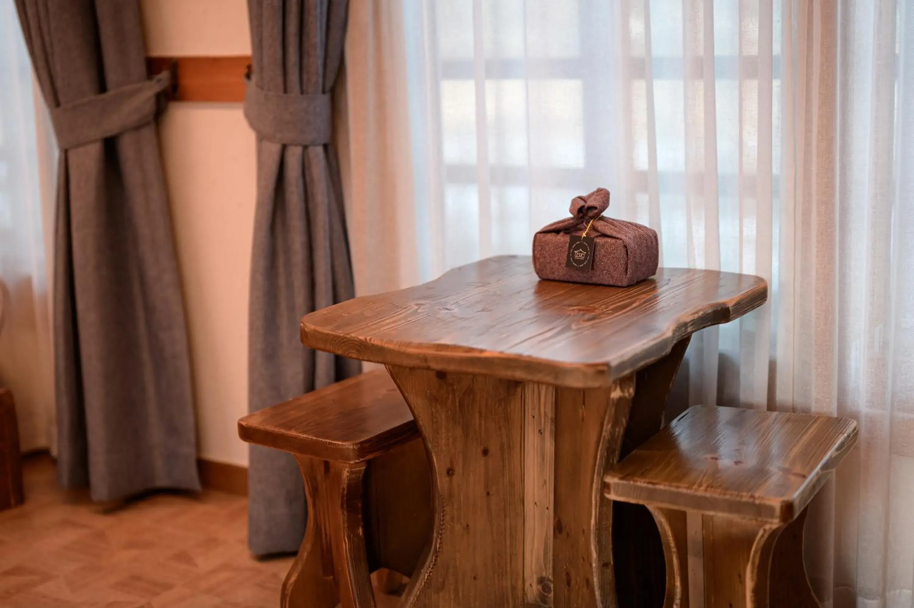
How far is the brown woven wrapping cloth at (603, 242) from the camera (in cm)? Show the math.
Edges: (533, 237), (658, 237)
Real span ~ 24.5 cm
Apparent span = 658 - 533 = 125 px
Focal length ~ 980 px
Distance from the camera = focal length * real span / apparent span = 980 * 24.5 / 125 = 192.1 cm
